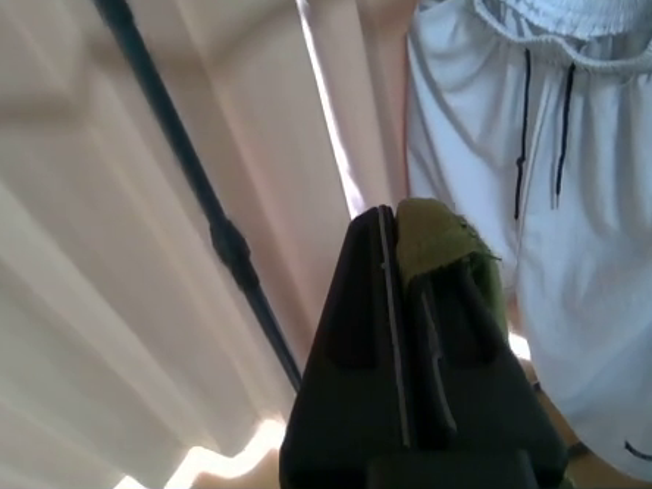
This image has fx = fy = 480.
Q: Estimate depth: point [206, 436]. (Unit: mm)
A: About 1078 mm.
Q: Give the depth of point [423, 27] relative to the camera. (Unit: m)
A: About 0.552 m.
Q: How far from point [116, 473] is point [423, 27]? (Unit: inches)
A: About 43.4 in.
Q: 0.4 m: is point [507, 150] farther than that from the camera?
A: Yes.
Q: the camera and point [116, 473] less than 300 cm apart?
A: Yes.
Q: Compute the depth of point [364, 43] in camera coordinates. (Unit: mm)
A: About 554 mm.
